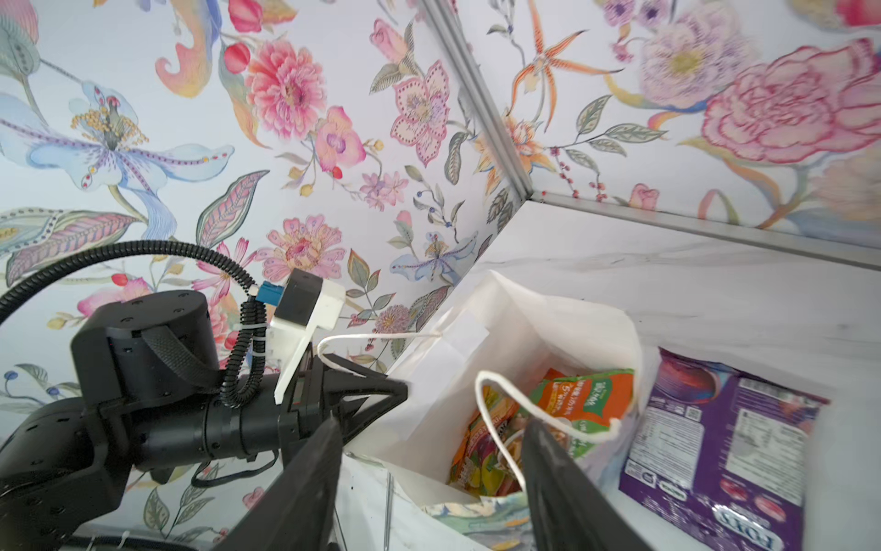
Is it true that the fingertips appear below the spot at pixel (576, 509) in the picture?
No.
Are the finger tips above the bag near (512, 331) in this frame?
No.
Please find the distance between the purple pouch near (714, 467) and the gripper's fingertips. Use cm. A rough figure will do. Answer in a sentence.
From the fingertips, the distance to the purple pouch near (714, 467) comes to 38 cm.
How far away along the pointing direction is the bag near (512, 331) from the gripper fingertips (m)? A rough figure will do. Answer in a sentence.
Along where the gripper points, the separation between its tips and the bag near (512, 331) is 0.21 m.
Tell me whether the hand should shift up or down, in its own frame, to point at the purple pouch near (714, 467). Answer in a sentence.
To aim directly at the purple pouch near (714, 467), the end effector must shift, in its own frame, down.
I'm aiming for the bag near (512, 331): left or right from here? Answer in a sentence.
Compared with the jaws, the bag near (512, 331) is off to the right.
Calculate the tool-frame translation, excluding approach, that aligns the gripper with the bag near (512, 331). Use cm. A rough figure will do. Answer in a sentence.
The sideways and vertical offset from the gripper's axis to the bag near (512, 331) is 9 cm to the right and 13 cm down.
